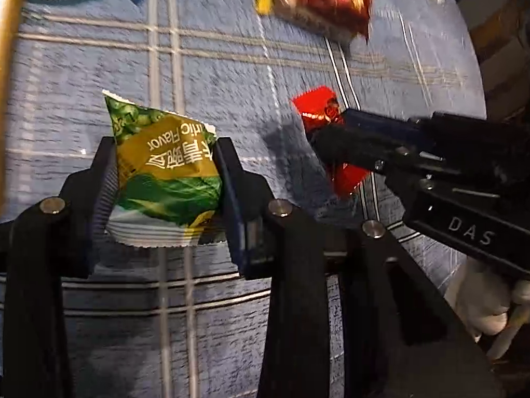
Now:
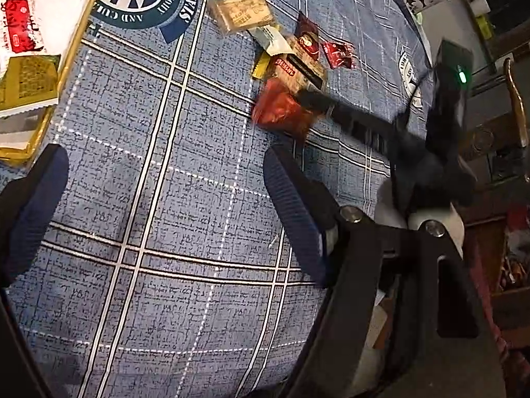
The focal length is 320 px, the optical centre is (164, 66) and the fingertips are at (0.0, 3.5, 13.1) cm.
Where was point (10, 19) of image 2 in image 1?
out of view
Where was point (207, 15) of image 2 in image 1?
out of view
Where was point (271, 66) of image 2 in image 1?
out of view
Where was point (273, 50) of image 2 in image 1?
out of view
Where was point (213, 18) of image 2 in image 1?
out of view
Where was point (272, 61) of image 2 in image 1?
out of view
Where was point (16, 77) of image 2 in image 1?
out of view
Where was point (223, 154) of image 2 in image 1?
[256, 118]
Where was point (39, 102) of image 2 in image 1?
out of view
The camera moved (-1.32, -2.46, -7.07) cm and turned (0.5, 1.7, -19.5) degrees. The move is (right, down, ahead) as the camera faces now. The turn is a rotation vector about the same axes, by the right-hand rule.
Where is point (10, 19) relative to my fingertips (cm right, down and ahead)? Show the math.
In image 1: out of view, so can't triangulate
Estimated depth: about 21.5 cm
Right of the camera: about -11.4 cm
Down from the camera: about -3.5 cm
Offset = (right, down, depth) - fingertips = (-11.4, -3.5, 21.5) - (0.0, 3.5, 13.1) = (-11.4, -7.0, 8.4) cm
Between the fingers? no
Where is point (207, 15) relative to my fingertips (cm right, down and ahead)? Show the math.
In image 1: out of view, so can't triangulate
Estimated depth: about 32.2 cm
Right of the camera = (x - centre x) * depth / focal length = (207 - 164) * 32.2 / 320 = 4.3 cm
Down from the camera = (y - centre y) * depth / focal length = (15 - 66) * 32.2 / 320 = -5.1 cm
Offset = (right, down, depth) - fingertips = (4.3, -5.1, 32.2) - (0.0, 3.5, 13.1) = (4.3, -8.6, 19.1) cm
Between the fingers? no
